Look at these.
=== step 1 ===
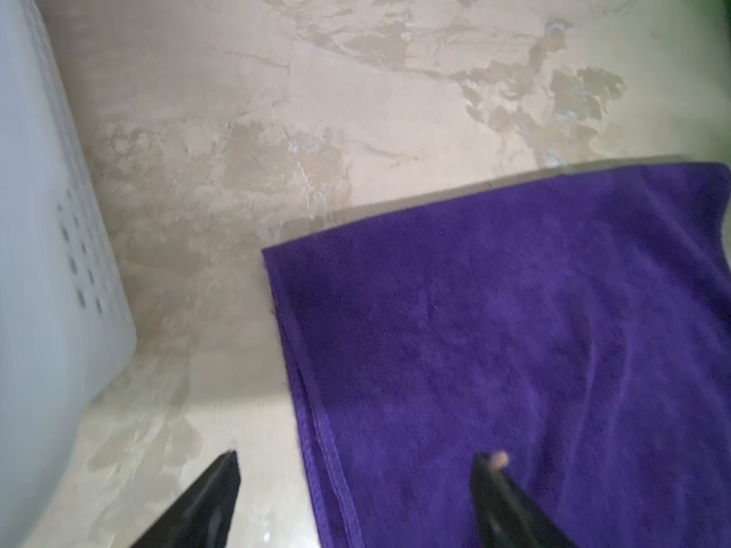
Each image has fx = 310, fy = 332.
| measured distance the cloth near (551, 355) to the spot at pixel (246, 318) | 170 millimeters. |
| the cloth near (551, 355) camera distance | 179 millimeters. |
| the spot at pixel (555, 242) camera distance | 191 millimeters. |
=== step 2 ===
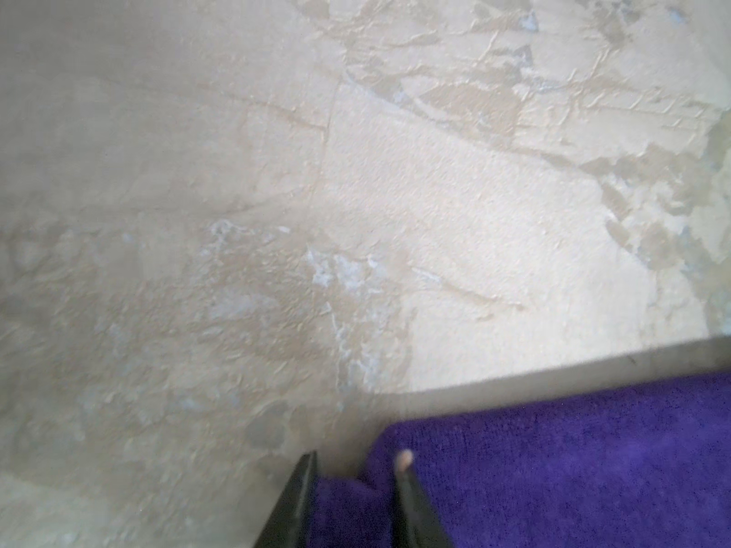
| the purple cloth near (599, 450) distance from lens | 108 millimeters. |
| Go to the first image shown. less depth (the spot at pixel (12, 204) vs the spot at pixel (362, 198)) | The spot at pixel (12, 204). |
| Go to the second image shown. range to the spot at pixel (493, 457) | 103 millimeters. |
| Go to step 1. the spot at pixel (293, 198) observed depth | 173 millimeters. |
